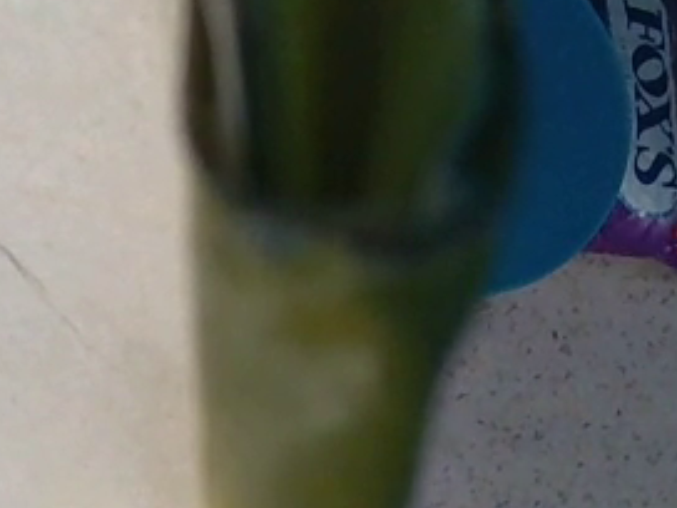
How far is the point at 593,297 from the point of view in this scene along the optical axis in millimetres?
389

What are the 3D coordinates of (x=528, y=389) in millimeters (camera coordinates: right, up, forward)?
(72, -52, 373)

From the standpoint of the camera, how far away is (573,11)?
21.6 centimetres

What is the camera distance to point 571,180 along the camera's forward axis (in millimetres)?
206

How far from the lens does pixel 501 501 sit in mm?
359

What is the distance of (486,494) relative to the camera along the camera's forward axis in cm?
35.9

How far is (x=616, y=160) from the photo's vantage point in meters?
0.21

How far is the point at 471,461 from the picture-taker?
14.18 inches

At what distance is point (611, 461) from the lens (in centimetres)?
37.5

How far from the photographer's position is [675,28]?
40.3cm
